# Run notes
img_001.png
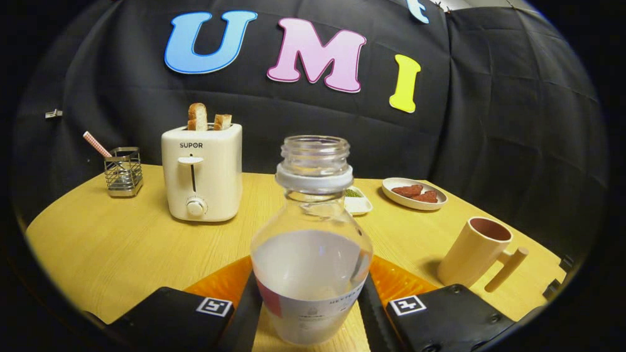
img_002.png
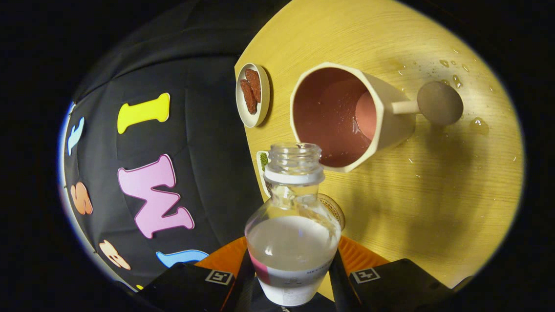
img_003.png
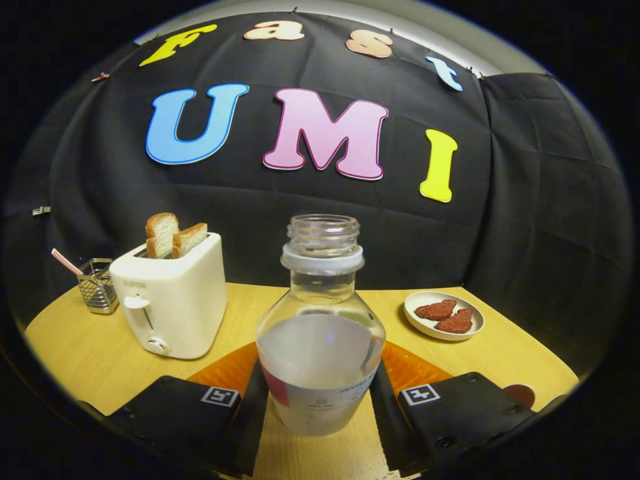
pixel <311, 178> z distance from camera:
581mm
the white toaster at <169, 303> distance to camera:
205mm
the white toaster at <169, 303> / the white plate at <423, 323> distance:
417mm
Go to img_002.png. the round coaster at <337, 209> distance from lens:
257mm
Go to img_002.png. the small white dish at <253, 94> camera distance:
438mm
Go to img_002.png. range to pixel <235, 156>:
687mm
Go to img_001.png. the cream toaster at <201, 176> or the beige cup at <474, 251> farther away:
The cream toaster
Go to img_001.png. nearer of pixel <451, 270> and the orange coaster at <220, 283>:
The orange coaster at <220, 283>
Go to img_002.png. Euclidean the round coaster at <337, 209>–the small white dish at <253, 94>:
407mm
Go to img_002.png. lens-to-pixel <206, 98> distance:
682mm
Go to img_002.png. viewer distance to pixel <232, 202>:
642mm
